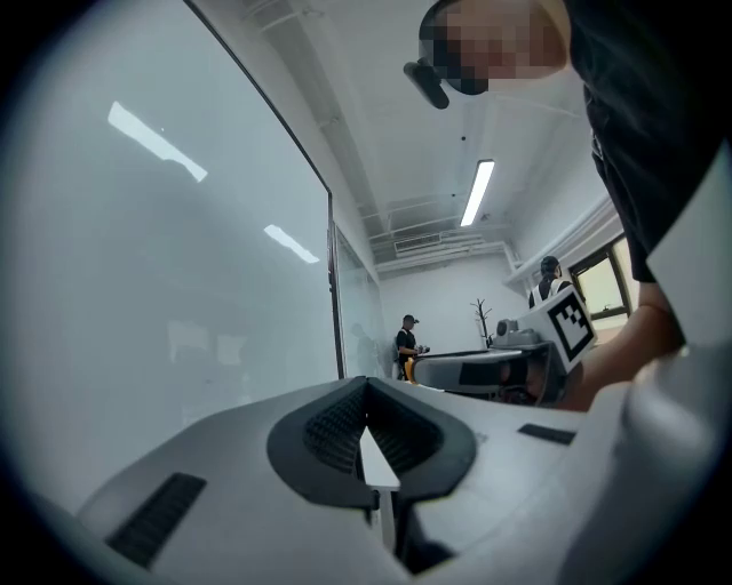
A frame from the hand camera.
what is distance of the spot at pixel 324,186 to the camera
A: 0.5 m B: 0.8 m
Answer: A: 0.5 m
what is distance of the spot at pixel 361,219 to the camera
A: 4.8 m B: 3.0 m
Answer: B: 3.0 m
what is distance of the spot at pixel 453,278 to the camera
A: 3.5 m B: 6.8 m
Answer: A: 3.5 m
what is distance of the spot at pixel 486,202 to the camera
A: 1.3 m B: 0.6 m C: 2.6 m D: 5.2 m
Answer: C: 2.6 m
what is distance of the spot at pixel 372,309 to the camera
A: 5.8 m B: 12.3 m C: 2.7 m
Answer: C: 2.7 m
